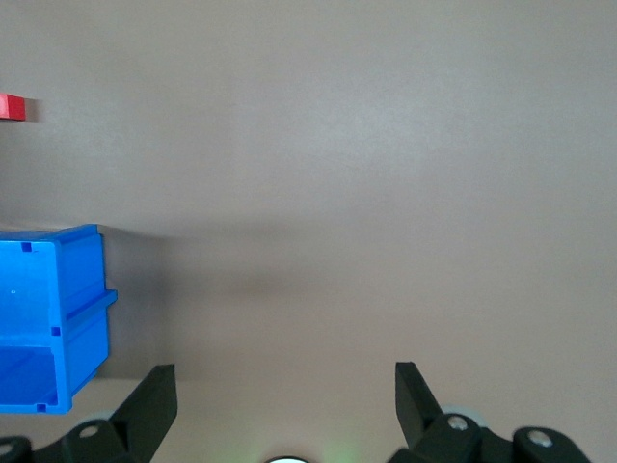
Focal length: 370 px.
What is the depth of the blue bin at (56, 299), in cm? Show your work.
Physical size ~ 25.3 cm
Edges: (58, 231), (58, 413)
Apparent size = 413 - 231 = 182 px
Distance from the camera = focal length * physical size / apparent size = 370 * 25.3 / 182 = 51.4 cm
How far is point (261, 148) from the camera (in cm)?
60.6
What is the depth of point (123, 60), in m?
0.581
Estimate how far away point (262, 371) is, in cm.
67.2
